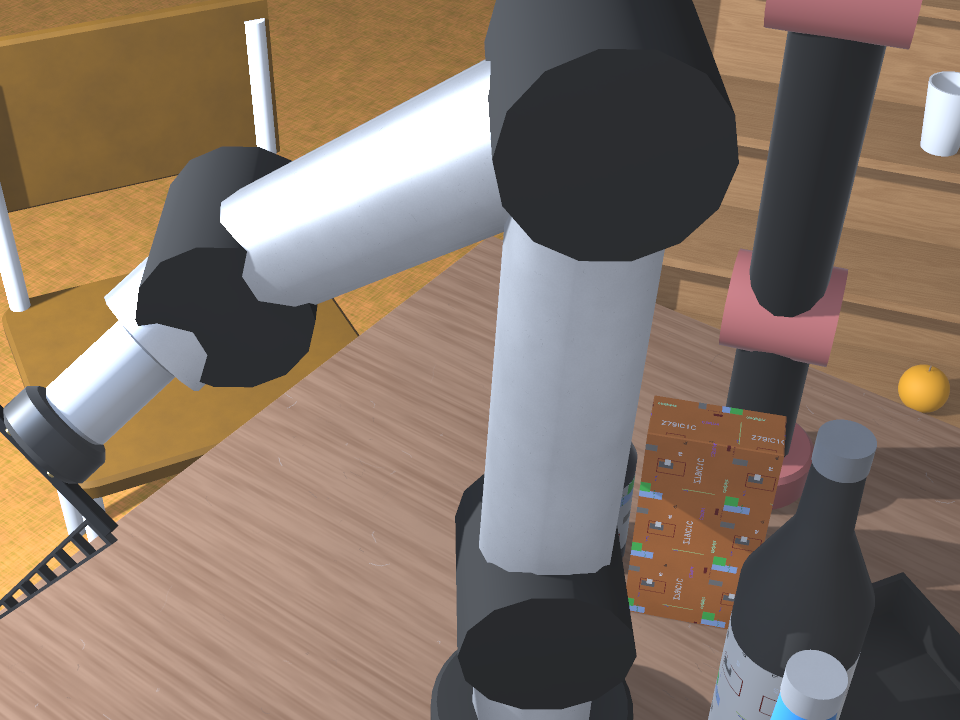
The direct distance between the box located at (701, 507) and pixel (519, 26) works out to 42 centimetres.
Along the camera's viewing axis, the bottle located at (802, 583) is 70 centimetres out.
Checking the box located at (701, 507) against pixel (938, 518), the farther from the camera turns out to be pixel (938, 518).
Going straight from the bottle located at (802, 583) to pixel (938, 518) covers 39 centimetres.
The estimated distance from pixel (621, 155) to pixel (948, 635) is 54 centimetres.
